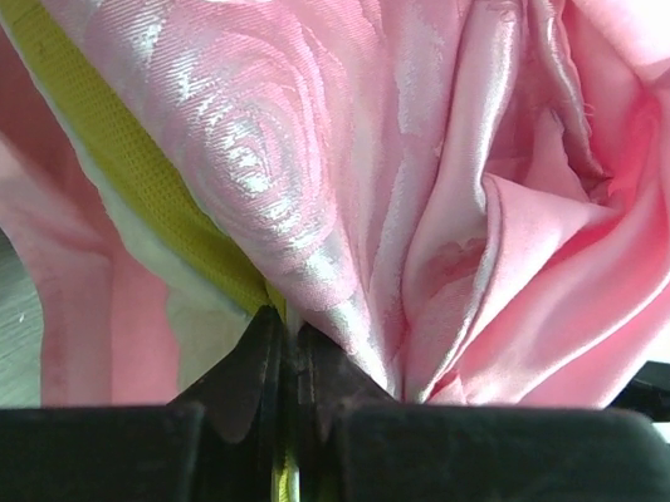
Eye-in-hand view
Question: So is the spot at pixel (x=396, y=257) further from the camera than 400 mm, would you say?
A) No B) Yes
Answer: A

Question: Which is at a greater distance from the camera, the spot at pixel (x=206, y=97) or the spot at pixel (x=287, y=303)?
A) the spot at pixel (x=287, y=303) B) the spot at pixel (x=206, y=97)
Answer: A

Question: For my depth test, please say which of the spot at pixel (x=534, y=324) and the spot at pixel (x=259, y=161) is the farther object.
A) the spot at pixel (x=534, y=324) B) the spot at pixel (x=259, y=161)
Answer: A

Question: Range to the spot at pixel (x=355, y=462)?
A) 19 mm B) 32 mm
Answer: B

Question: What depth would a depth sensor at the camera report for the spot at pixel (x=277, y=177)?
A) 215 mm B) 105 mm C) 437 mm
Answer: B

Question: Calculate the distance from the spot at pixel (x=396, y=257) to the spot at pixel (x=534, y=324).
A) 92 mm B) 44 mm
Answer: B

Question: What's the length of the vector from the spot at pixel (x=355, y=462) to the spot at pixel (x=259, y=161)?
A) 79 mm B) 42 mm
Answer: A

